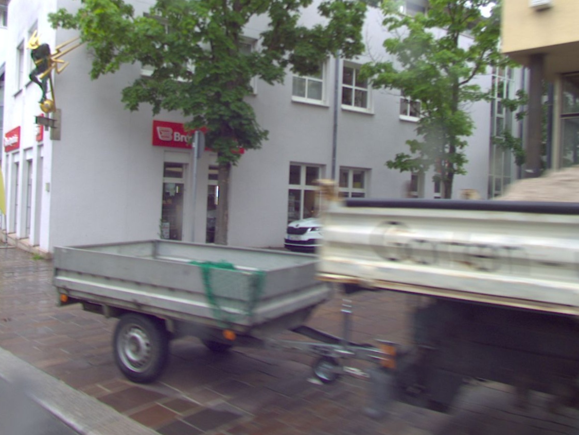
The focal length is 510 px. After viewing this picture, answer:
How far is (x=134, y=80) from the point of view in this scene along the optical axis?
1278 centimetres

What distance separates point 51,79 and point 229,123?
4.55 m

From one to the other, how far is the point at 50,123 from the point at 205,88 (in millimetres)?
3900

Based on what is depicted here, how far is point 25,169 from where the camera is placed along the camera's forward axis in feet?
48.5

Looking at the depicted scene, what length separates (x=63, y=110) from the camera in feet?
38.5

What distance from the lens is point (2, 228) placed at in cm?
1757

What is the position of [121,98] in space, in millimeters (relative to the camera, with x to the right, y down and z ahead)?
(-4264, -2933, 12575)

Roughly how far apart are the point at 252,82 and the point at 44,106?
19.6 feet

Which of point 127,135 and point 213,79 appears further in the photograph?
point 127,135

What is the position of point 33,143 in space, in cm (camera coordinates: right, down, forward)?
(-704, -197, 1343)

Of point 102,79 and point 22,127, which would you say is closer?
point 102,79

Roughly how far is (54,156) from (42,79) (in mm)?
1752

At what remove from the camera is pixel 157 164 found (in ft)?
43.6

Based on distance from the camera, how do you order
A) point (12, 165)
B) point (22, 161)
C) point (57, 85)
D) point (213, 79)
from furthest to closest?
1. point (12, 165)
2. point (22, 161)
3. point (57, 85)
4. point (213, 79)

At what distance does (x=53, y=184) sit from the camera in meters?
11.7

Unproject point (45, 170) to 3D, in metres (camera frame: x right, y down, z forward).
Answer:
(-6.05, -1.11, 12.17)

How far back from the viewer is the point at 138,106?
11.3 meters

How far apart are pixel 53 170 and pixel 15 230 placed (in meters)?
6.30

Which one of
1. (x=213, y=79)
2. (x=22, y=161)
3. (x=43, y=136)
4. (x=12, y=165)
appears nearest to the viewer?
(x=213, y=79)

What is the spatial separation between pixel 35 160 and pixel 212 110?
5.37m

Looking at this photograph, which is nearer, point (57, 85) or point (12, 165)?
point (57, 85)

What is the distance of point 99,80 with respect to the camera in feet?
40.1

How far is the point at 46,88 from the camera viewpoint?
1121cm
